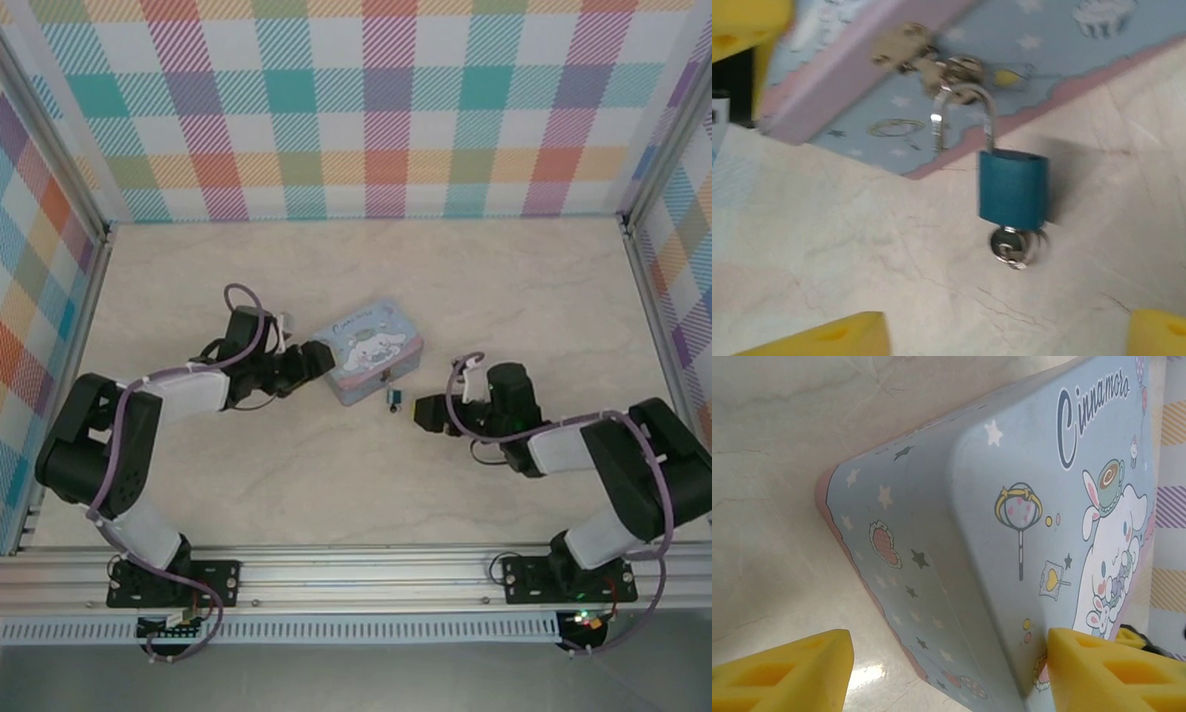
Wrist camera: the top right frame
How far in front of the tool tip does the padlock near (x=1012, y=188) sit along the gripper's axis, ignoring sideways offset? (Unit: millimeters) 48
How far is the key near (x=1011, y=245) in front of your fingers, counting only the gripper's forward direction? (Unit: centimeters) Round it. 5
